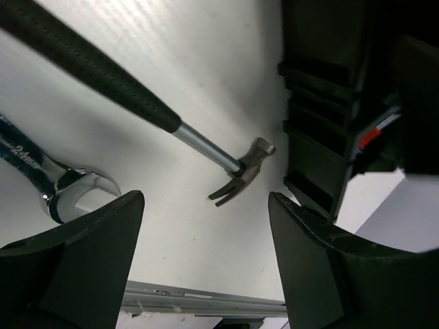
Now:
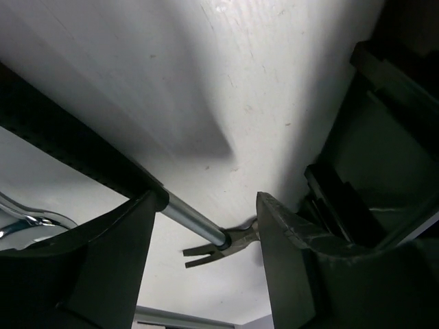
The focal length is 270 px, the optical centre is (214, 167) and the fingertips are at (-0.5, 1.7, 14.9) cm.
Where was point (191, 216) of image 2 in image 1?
[204, 141]
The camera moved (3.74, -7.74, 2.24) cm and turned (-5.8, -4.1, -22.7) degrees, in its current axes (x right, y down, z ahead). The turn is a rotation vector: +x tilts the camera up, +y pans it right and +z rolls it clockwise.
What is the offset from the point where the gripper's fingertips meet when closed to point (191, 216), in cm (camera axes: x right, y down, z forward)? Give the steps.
Match in image 1: (204, 141)
Lens distortion: small
Without the rotation = (204, 141) rotated by (5.8, 4.1, 22.7) degrees = (239, 116)
Parallax in y = 116 - 216 = -100 px
Pixels from centre = 116 - 167 = -51 px
Depth = (focal length * move down - pixels from centre * move ahead) / parallax = (270 * (-7.74) - (-51) * 2.24) / (-100) = (-2089.8 - (-114.24)) / (-100) = -1975.56 / (-100) = 19.8 cm
Right of the camera = (x - centre x) * depth / focal length = (191 - 214) * 19.8 / 270 = -1.7 cm
Down from the camera = (y - centre y) * depth / focal length = (216 - 167) * 19.8 / 270 = 3.6 cm
Offset = (right, down, depth) - fingertips = (-1.7, 3.6, 19.8) - (-0.5, 1.7, 14.9) = (-1.2, 1.9, 4.9) cm
Would closing now pinch that exact spot? no
